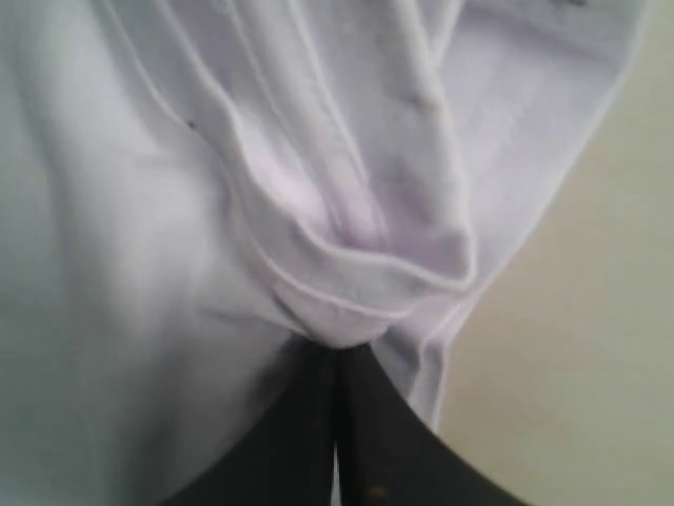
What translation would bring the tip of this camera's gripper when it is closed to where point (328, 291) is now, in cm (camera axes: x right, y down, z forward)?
(-0.1, -1.9, -0.8)

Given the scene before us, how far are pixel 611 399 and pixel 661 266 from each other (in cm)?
3.0

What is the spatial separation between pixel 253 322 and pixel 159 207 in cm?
3.3

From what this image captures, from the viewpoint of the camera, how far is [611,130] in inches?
4.06

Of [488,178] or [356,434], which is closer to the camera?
[356,434]

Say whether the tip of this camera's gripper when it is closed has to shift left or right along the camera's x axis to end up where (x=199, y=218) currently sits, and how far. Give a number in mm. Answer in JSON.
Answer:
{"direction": "left", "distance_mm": 30}

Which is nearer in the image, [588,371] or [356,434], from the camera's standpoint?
[356,434]

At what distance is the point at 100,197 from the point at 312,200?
46 mm

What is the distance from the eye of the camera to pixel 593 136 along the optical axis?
4.09 inches

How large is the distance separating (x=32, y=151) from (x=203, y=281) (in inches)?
1.80

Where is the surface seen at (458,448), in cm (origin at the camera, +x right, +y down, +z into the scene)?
(2.9, 5.0, 12.1)

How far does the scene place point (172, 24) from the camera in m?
0.104

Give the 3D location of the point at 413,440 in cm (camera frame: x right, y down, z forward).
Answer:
(1.1, 3.0, 7.6)

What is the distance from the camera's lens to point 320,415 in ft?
0.274

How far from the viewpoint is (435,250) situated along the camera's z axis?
0.110m

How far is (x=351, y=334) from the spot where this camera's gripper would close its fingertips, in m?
0.013

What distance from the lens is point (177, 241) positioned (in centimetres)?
11.6

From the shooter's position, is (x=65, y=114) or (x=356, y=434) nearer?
(x=356, y=434)

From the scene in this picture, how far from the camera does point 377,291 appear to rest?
0.112m

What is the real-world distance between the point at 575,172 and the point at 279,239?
0.204 ft

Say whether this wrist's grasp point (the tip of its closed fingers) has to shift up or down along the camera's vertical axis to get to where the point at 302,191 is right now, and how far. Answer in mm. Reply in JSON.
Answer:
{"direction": "up", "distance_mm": 41}

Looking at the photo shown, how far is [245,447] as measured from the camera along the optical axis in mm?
74

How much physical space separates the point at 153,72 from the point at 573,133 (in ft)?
0.280

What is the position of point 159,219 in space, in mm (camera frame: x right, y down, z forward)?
(-39, -3, 114)

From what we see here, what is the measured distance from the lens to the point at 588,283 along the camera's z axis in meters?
0.108
